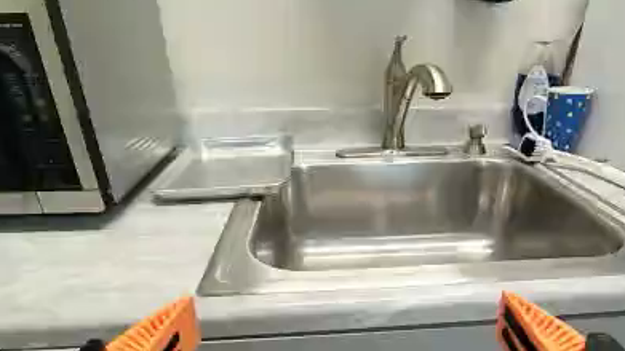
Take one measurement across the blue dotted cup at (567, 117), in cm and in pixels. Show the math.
Physical span ≈ 7.6 cm
Opposite edges: (547, 114), (584, 121)
Span in pixels = sqrt((584 - 547)^2 + (121 - 114)^2) = 38 px
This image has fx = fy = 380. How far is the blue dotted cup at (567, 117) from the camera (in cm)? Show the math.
Distance from the camera = focal length * physical span / span in pixels = 380 * 7.6 / 38 = 76.0 cm
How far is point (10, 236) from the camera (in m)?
0.541
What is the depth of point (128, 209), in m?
0.621
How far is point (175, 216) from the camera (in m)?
0.602
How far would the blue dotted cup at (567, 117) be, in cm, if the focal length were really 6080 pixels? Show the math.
Distance from the camera = focal length * physical span / span in pixels = 6080 * 7.6 / 38 = 1216.0 cm
